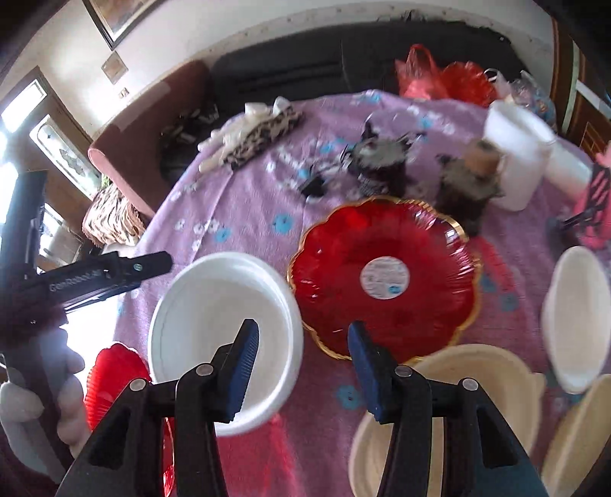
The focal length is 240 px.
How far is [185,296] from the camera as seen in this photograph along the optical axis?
207 mm

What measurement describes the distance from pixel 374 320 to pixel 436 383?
0.396 feet

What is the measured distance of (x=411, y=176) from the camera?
0.824 feet

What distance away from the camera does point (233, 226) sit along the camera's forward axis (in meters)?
0.294

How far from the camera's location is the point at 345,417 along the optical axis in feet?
0.521

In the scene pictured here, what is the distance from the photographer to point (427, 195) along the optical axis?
0.233 m

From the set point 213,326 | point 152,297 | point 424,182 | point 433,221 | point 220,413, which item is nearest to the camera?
point 220,413

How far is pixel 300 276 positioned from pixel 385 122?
0.961ft

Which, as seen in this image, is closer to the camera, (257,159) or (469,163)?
(469,163)

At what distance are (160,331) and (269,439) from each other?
0.143 m

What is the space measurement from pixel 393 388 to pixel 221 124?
4.736ft

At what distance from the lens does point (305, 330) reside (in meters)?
0.204

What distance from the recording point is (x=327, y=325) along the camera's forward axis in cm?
19.1

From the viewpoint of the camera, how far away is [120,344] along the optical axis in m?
0.202

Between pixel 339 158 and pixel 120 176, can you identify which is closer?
pixel 339 158

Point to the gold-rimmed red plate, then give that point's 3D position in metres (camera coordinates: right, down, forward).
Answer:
[386, 275], at (0.077, 0.011, 0.206)

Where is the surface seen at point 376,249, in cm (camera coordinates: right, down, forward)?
(7.3, -1.4, 22.2)

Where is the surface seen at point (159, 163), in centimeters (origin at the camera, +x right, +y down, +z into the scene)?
(-79.9, -55.9, 104.7)
